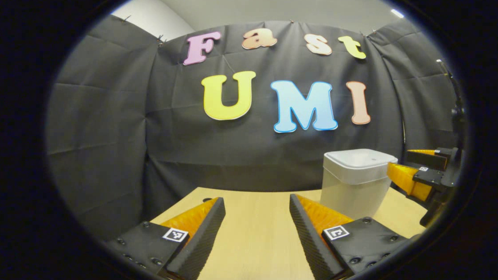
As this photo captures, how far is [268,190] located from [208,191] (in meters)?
0.390

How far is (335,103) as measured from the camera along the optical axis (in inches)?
29.75

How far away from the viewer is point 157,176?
90.9 cm

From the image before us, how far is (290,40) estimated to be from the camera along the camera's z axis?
746mm

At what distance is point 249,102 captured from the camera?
2.662ft

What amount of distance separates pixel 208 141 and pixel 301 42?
1.027 m

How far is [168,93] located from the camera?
2.814ft

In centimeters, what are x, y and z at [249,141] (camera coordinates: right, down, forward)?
(0.1, 1.0, 82.5)

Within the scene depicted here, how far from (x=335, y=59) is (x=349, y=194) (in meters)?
1.015

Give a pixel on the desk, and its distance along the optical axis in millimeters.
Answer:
[255, 238], 406 millimeters

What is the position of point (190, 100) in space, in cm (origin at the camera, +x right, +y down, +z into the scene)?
(-38.5, -28.6, 84.6)

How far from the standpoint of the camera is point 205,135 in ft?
2.776

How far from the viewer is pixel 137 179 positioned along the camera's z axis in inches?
31.73

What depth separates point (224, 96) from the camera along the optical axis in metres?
0.826

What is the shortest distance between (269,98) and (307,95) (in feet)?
0.796
